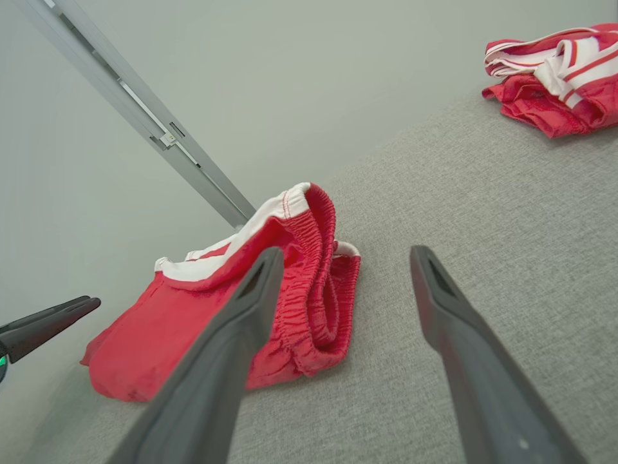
### Tell me how far into the scene point <89, 72> sits, measured from the camera. Measure in cm. Return JSON.
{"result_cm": 60.0}

### how far is it point <67, 343> to point <43, 406>
Measure in cm. Return JSON.
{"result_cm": 13.8}

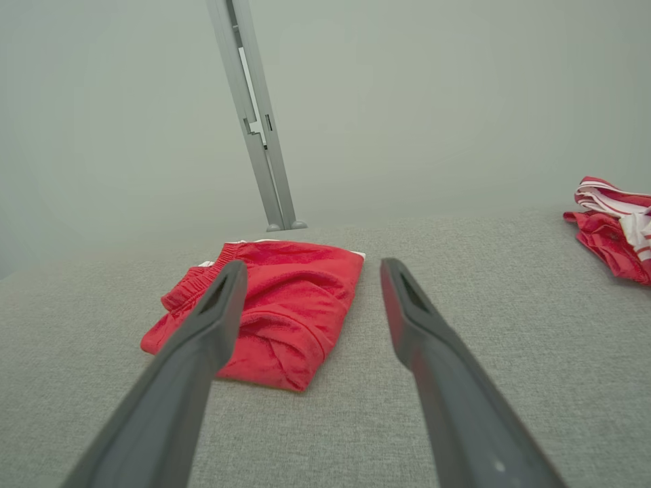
### Tell me how far into the scene point <23, 110> sits, measured from the camera. Measure in cm. Return JSON.
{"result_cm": 74.6}

### how far is it point <239, 404> to point <23, 110>
Measure in cm. Return JSON.
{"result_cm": 95.8}

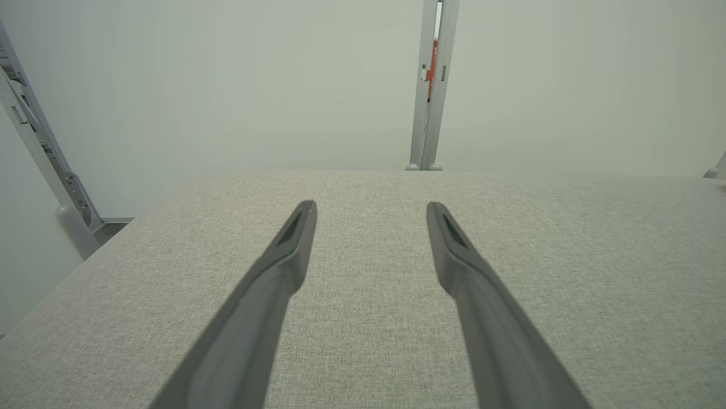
### Tell me how far into the scene point <415, 39> sits, measured from the camera. Measure in cm. Return JSON.
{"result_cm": 63.9}

### how far is it point <253, 87> to point <572, 224>
Measure in cm. Return JSON.
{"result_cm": 69.6}

